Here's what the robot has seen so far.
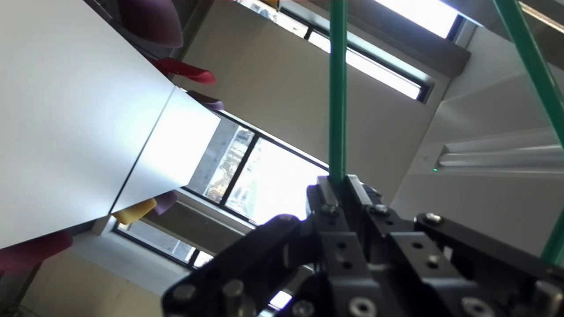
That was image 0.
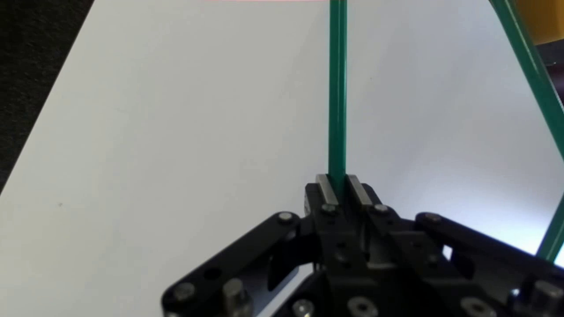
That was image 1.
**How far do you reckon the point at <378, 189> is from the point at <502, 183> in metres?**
about 0.35 meters

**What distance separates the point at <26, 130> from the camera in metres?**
about 0.85 meters

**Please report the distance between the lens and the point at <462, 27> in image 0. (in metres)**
about 3.63 meters

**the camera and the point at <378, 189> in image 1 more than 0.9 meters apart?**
no

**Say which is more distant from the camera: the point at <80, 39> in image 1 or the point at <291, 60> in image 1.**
the point at <291, 60> in image 1

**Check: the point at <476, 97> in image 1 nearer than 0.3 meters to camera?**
no

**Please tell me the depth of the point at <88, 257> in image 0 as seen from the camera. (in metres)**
about 2.96 meters

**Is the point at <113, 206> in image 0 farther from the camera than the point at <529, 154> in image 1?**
yes

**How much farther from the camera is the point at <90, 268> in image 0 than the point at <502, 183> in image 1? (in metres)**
2.27 meters

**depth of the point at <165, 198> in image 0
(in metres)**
about 2.52 meters

